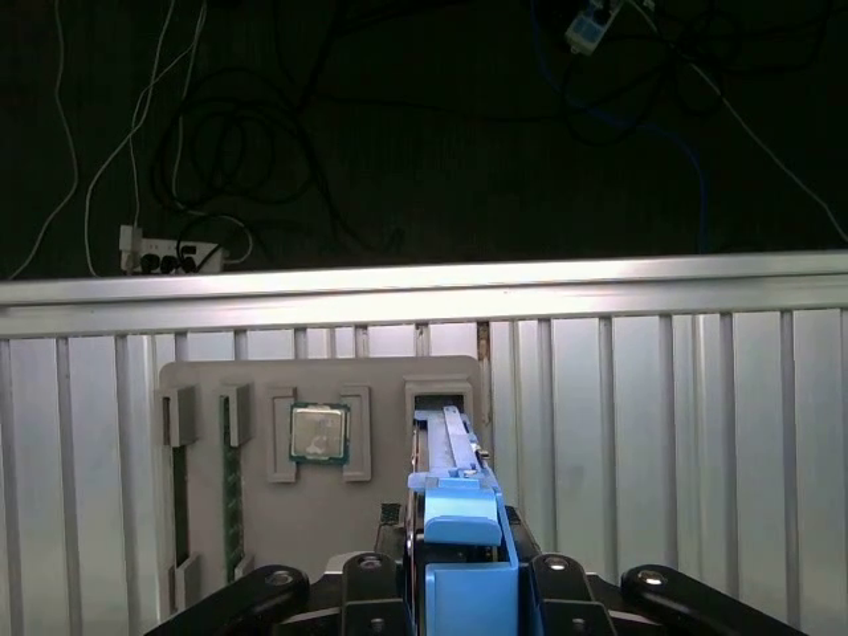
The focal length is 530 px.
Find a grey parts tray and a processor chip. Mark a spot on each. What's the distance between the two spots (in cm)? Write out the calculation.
Grey parts tray: at (245, 506), depth ≈ 33.6 cm
Processor chip: at (319, 424), depth ≈ 32.4 cm
Offset across the image ≈ 7.5 cm
Depth offset = 33.6 − 32.4 = 1.2 cm
Distance = √(offset across the image² + depth offset²) = √(7.5² + 1.2²) = 7.6 cm
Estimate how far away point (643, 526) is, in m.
0.346
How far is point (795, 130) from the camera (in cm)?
117.9
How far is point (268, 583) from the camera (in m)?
0.102
